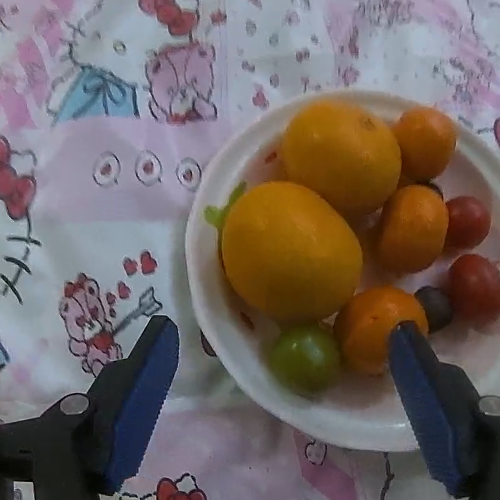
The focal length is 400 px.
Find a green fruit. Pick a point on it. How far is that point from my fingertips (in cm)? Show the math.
Where the fingertips would meet: pixel (281, 328), depth ≈ 13.1 cm
Green fruit: pixel (303, 360), depth ≈ 16.1 cm
Ahead = object depth − fingertip depth = 16.1 − 13.1 = 3.0 cm
Right of the fingertips ≈ 0.9 cm
Down from the fingertips ≈ 2.2 cm
Total distance = √(ahead² + right² + down²) = √(3.0² + 0.9² + 2.2²) = 3.8 cm
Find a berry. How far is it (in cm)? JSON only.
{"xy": [437, 309], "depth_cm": 19.0}
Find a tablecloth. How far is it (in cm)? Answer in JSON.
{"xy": [85, 79], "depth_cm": 20.7}
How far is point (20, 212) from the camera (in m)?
0.173
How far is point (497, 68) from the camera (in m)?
0.272
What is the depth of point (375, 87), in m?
0.249
